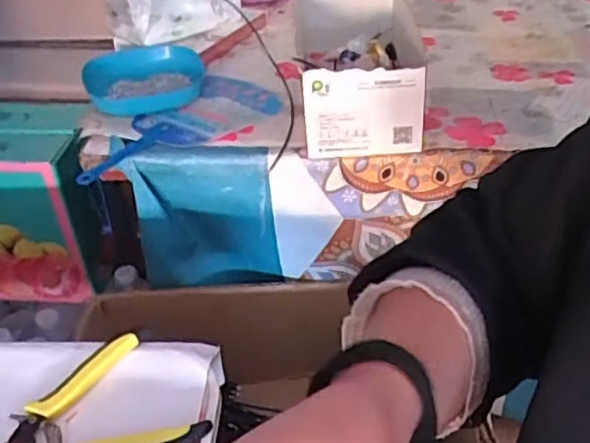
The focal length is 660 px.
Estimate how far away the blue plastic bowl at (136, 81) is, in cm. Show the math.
Edges: (84, 88), (205, 71)
Physical span ≈ 14.7 cm
Apparent span = √((205 - 84)² + (88 - 71)²) = 122 px
Depth = focal length · physical span / apparent span = 660 · 14.7 / 122 = 79.5 cm
